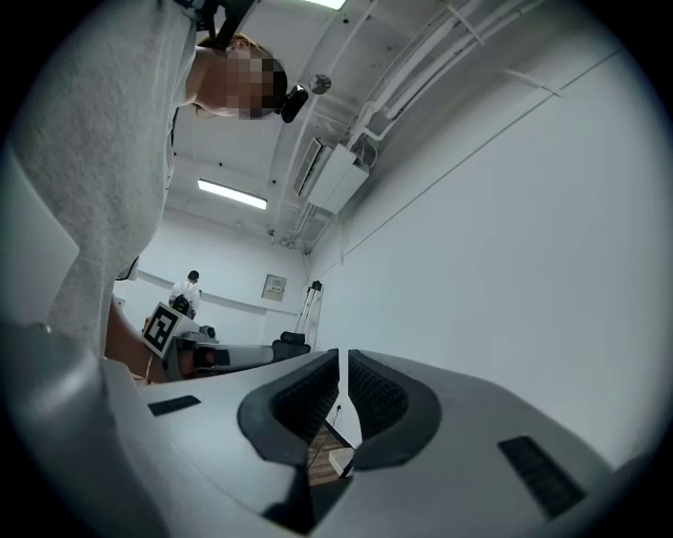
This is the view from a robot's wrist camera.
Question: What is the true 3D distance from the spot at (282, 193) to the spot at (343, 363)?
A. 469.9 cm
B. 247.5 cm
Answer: B

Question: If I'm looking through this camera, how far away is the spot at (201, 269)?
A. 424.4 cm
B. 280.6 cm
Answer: B

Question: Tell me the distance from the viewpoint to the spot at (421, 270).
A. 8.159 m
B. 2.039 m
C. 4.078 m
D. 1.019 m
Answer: D

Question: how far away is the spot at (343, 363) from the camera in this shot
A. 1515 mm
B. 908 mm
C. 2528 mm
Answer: A

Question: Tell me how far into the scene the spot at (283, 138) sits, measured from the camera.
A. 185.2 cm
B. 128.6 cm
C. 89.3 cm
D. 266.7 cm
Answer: A

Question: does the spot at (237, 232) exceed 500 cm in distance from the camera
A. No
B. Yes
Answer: A

